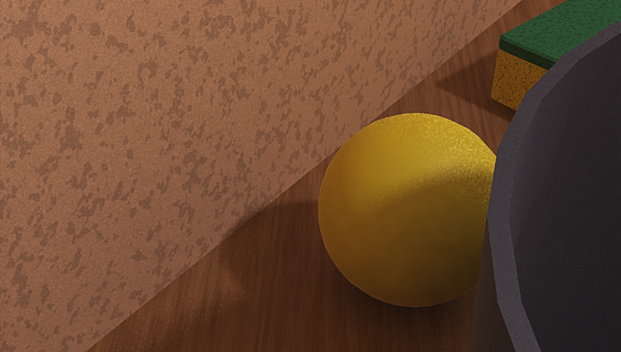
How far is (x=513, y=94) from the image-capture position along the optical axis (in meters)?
0.36

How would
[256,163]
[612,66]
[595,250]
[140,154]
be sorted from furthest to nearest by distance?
[256,163], [140,154], [595,250], [612,66]

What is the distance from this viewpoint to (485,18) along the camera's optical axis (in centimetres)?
41.7

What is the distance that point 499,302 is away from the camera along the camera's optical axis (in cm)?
11.2

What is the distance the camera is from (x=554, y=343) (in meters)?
0.22

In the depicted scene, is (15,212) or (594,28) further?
(594,28)

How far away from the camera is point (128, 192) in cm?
24.7

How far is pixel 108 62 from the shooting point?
0.728 ft

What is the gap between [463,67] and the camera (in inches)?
15.48

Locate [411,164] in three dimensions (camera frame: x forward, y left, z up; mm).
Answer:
(241, -27, 3)

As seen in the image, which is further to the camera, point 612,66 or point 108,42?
point 108,42

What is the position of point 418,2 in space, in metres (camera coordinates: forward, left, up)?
(0.353, -0.042, 0.068)

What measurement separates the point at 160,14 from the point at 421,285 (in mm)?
100

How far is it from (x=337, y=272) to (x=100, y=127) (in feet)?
0.31

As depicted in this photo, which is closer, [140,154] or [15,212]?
[15,212]

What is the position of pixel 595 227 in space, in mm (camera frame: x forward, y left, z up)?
(204, -64, -12)

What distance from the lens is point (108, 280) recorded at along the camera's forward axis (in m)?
0.25

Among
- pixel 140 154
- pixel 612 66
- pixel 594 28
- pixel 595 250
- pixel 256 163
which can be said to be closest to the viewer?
pixel 612 66

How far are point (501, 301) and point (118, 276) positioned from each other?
6.51 inches

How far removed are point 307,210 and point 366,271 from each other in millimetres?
66

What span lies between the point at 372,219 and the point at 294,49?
75 mm

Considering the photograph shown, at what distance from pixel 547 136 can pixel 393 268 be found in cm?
9.0

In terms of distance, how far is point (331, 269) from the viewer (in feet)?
0.94
